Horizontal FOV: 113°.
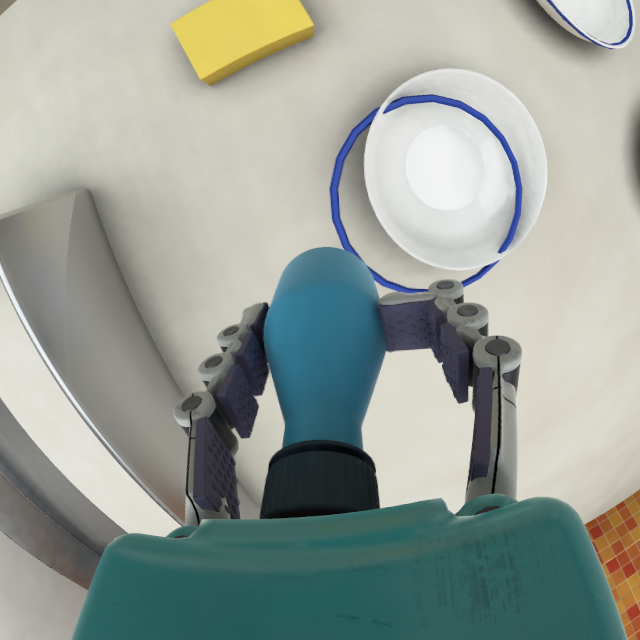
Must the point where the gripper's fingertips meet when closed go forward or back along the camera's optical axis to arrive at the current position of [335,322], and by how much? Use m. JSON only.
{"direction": "back", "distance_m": 0.035}

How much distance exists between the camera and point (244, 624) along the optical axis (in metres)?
0.03

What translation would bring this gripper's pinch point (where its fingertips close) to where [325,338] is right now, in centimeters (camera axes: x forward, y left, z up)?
(-4.0, 0.5, -0.5)

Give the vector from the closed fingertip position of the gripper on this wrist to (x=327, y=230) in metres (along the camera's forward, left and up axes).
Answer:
(0.199, -0.001, 0.099)

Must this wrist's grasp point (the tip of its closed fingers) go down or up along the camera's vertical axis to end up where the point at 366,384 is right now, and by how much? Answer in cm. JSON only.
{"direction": "down", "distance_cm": 2.0}

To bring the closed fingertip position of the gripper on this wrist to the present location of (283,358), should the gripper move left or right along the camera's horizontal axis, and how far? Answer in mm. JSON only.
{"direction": "left", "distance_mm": 20}

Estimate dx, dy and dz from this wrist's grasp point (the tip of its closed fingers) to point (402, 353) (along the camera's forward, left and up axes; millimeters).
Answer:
(281, -105, -44)

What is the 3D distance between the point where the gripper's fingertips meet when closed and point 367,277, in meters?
0.03

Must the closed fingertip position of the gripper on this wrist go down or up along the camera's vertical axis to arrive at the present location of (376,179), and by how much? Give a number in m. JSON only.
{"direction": "up", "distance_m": 0.139}

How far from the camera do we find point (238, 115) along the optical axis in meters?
0.28

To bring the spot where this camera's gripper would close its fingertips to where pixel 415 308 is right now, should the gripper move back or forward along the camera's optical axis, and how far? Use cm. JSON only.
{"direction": "back", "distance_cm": 2.6}

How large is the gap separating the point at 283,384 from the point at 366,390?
27mm

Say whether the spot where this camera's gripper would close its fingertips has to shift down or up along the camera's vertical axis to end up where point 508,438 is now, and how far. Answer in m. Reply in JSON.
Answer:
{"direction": "down", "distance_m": 0.027}

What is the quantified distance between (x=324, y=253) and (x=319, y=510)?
0.12 meters

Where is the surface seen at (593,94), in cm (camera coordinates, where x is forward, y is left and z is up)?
(25.3, -37.2, 30.7)

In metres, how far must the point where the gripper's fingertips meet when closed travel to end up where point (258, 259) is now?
0.23

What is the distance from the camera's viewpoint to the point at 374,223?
0.35 meters

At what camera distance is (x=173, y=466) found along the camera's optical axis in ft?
1.22

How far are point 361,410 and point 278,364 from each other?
0.03 m

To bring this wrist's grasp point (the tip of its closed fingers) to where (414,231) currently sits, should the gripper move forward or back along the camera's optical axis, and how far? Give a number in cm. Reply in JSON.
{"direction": "forward", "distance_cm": 17.9}
